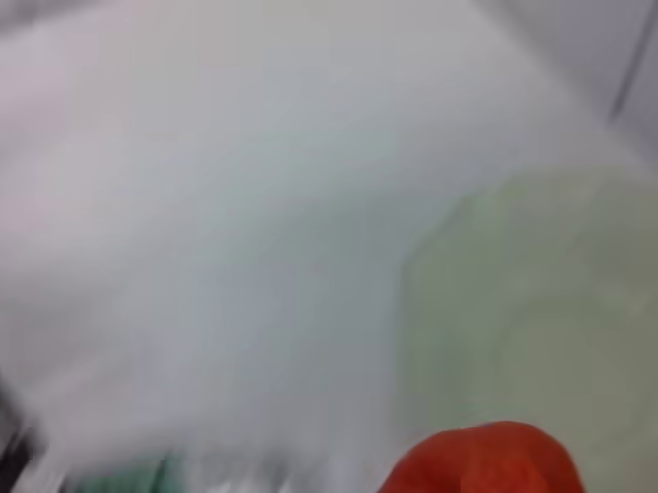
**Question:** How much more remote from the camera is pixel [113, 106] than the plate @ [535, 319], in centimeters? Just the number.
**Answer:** 15.0

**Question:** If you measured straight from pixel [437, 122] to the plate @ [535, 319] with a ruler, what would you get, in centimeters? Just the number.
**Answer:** 17.9

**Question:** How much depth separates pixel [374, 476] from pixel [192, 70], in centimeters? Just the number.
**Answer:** 20.1

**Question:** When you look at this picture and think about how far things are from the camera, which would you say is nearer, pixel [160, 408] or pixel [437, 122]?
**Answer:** pixel [160, 408]

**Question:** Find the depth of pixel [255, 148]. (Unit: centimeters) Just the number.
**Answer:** 48.5

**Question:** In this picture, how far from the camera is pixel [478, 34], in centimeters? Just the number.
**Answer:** 53.0

